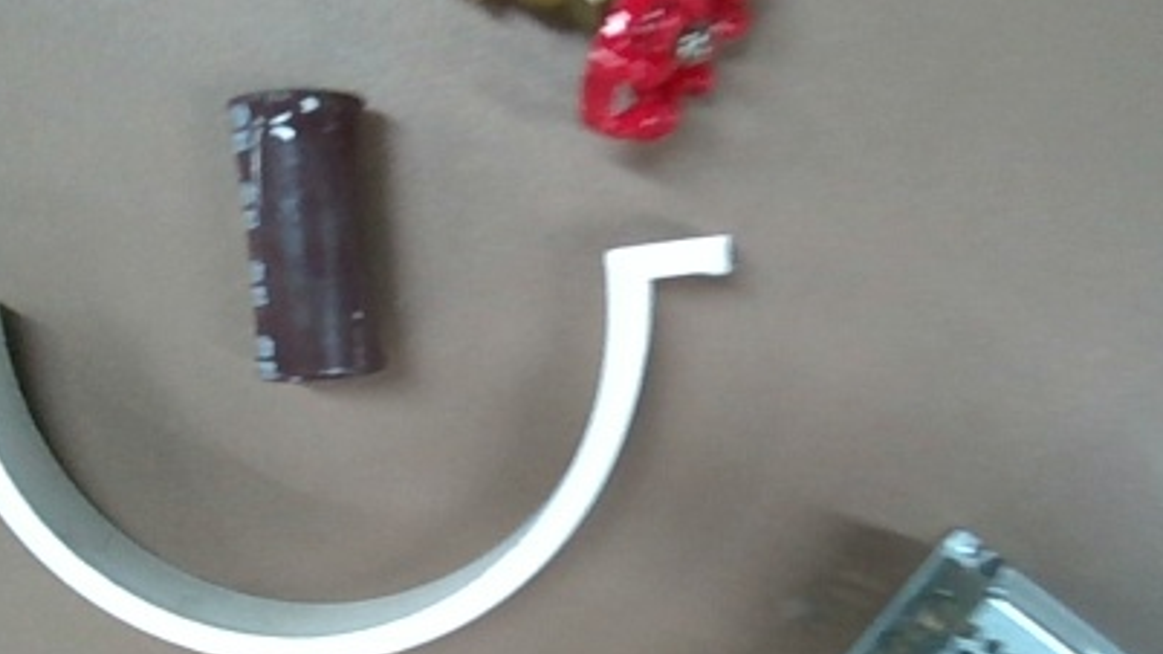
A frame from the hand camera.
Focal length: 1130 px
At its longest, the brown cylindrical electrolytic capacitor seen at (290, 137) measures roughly 6.1 cm.
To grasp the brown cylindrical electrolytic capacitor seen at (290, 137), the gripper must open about 2.3 cm.
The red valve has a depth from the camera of 21.2 cm.
